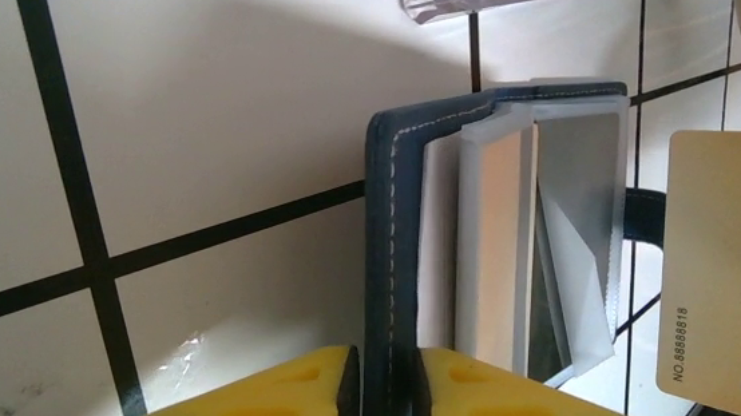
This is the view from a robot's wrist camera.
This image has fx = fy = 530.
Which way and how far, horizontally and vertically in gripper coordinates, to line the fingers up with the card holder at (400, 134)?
Go 0.1 inches to the right and 1.6 inches up.
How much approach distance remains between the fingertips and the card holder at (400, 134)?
Around 0.6 inches to go.
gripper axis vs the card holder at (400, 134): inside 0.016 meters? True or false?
false
